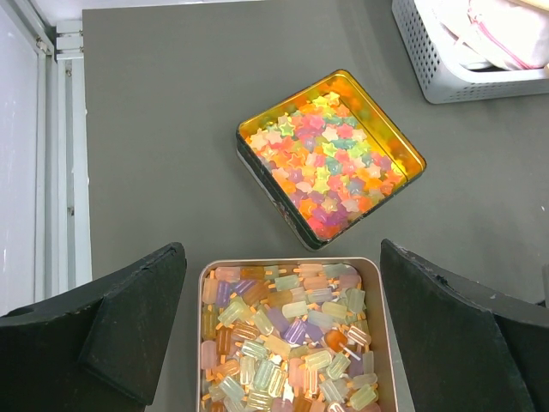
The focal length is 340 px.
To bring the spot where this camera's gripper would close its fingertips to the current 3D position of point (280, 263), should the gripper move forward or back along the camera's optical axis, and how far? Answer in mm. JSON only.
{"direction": "forward", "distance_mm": 224}

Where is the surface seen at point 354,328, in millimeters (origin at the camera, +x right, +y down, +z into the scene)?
(84, 135, 371)

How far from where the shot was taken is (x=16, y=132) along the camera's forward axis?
0.395m

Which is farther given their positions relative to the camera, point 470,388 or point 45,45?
point 45,45

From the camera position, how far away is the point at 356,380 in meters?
0.352

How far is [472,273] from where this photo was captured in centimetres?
41.7

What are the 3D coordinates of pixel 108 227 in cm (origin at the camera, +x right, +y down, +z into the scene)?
(-19.6, 2.5, 38.3)

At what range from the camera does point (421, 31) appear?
44.1 centimetres

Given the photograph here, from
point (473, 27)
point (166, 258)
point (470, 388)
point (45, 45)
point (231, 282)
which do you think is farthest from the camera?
point (45, 45)

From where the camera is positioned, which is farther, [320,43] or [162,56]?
[320,43]

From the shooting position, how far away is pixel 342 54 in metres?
0.504

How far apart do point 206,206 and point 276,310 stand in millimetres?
147

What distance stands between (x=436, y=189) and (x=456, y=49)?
178 mm

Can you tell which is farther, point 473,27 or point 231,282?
point 473,27

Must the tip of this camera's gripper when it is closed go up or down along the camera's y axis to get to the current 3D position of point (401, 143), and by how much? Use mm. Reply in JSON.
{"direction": "up", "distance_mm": 97}

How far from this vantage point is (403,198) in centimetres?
43.8

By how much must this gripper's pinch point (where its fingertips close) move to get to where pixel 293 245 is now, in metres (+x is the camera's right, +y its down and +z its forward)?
(0.017, 0.027, 0.253)

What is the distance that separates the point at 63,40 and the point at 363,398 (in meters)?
0.604

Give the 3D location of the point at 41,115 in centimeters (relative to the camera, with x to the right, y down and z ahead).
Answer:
(-31.9, -12.2, 44.6)

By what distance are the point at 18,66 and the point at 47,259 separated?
24.8 centimetres

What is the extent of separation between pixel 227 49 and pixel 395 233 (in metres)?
0.347

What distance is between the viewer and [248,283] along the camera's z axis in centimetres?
37.1

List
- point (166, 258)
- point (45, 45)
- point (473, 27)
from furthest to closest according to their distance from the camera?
point (45, 45), point (473, 27), point (166, 258)

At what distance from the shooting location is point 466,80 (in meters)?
0.383

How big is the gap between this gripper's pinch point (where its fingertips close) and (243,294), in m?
0.235

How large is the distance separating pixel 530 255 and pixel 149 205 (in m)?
0.489

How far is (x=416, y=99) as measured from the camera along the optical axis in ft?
1.618
